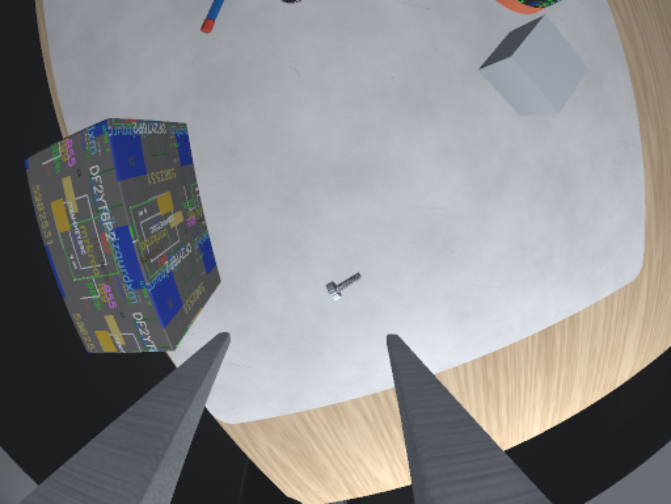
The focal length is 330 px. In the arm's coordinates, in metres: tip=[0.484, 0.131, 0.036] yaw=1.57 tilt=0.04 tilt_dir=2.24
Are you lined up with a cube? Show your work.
Cube: pixel (535, 68)
Spot straight below the gripper: (316, 239)
Error right in the picture ≈ 0.118 m
Error up in the picture ≈ 0.107 m
Picture right, in the arm's axes = (cos(yaw), sin(yaw)) = (cos(1.57), sin(1.57)) = (0.001, 1.000)
Picture up, in the arm's axes = (-sin(yaw), cos(yaw)) = (-1.000, 0.001)
Move = error right * picture right + error up * picture up = 0.118 * (0.001, 1.000) + 0.107 * (-1.000, 0.001) = (-0.107, 0.118) m
Goal = tip + move = (0.484, 0.131) + (-0.107, 0.118) = (0.377, 0.249) m
Distance to move = sqrt((-0.107)^2 + 0.118^2) = 0.159 m
Lined up (within 0.02 m)? 0.159 >= 0.02, so no
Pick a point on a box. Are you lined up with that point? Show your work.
Box: pixel (125, 232)
Spot straight below the gripper: (316, 239)
Error right in the picture ≈ -0.077 m
Error up in the picture ≈ 0.029 m
Picture right, in the arm's axes = (cos(yaw), sin(yaw)) = (cos(1.57), sin(1.57)) = (0.001, 1.000)
Picture up, in the arm's axes = (-sin(yaw), cos(yaw)) = (-1.000, 0.001)
Move = error right * picture right + error up * picture up = -0.077 * (0.001, 1.000) + 0.029 * (-1.000, 0.001) = (-0.029, -0.077) m
Goal = tip + move = (0.484, 0.131) + (-0.029, -0.077) = (0.455, 0.054) m
Distance to move = sqrt((-0.029)^2 + (-0.077)^2) = 0.082 m
Lined up (within 0.02 m)? 0.082 >= 0.02, so no
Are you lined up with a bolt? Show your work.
Bolt: pixel (341, 286)
Spot straight below the gripper: (316, 239)
Error right in the picture ≈ 0.015 m
Error up in the picture ≈ -0.029 m
Picture right, in the arm's axes = (cos(yaw), sin(yaw)) = (cos(1.57), sin(1.57)) = (0.001, 1.000)
Picture up, in the arm's axes = (-sin(yaw), cos(yaw)) = (-1.000, 0.001)
Move = error right * picture right + error up * picture up = 0.015 * (0.001, 1.000) + (-0.029) * (-1.000, 0.001) = (0.029, 0.015) m
Goal = tip + move = (0.484, 0.131) + (0.029, 0.015) = (0.513, 0.146) m
Distance to move = sqrt(0.029^2 + 0.015^2) = 0.033 m
Lined up (within 0.02 m)? 0.033 >= 0.02, so no
